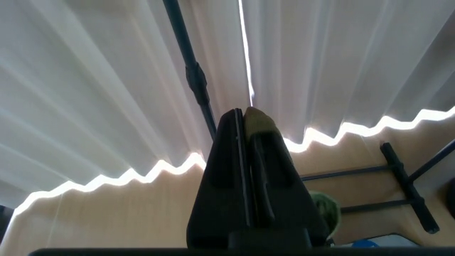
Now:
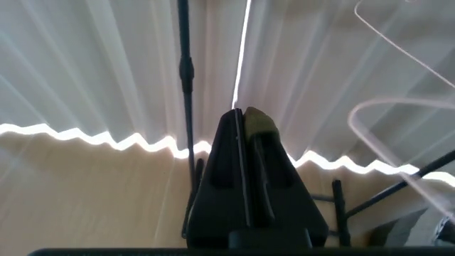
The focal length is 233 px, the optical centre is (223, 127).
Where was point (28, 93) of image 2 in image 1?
[42, 156]
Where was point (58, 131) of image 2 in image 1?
[84, 184]
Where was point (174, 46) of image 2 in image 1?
[171, 59]
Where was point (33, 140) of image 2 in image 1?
[63, 200]
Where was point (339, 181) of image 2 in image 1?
[388, 144]
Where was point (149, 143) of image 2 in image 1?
[176, 166]
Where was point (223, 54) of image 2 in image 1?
[225, 49]
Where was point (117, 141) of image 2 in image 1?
[144, 175]
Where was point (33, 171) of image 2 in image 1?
[73, 229]
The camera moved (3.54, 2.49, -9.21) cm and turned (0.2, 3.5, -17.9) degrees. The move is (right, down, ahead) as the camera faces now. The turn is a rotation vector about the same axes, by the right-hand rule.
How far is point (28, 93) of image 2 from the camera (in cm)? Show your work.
Match in image 1: (42, 156)
Lens distortion: small
With the camera's turn undone = (42, 156) rotated by (-0.2, -3.5, 17.9) degrees = (18, 96)
Disparity in x = 18 - 28 = -10 px
Pixels from centre = 18 - 223 = -205 px
Depth = (focal length * move right - pixels from centre * move ahead) / disparity = (233 * 3.54 - (-205) * (-9.21)) / (-10) = (824.82 - 1888.05) / (-10) = -1063.23 / (-10) = 106.3 cm
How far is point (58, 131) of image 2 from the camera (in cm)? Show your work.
Match in image 1: (84, 184)
Lens distortion: small
With the camera's turn undone = (84, 184) rotated by (-0.2, -3.5, 17.9) degrees = (52, 138)
Disparity in y = 138 - 131 = 7 px, too small to triangulate
Depth by eye ≈ 132.6 cm
